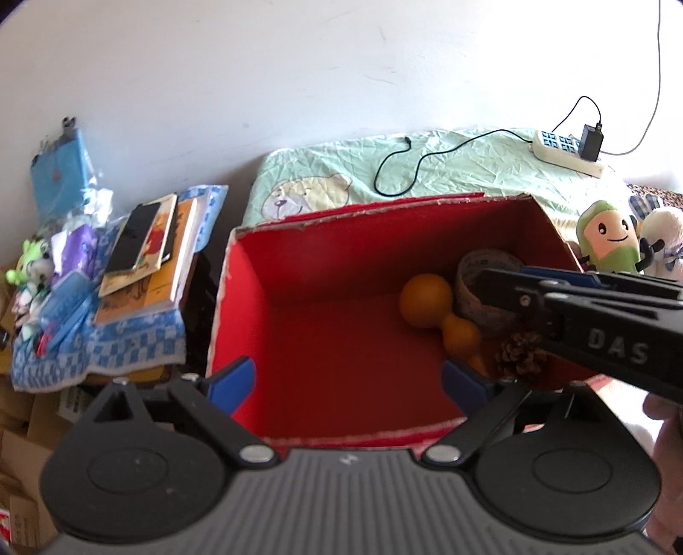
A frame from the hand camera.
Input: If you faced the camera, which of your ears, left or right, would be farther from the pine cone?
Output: right
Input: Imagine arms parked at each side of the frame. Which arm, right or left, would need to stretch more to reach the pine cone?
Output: left
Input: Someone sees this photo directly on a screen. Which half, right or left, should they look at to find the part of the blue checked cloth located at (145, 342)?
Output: left
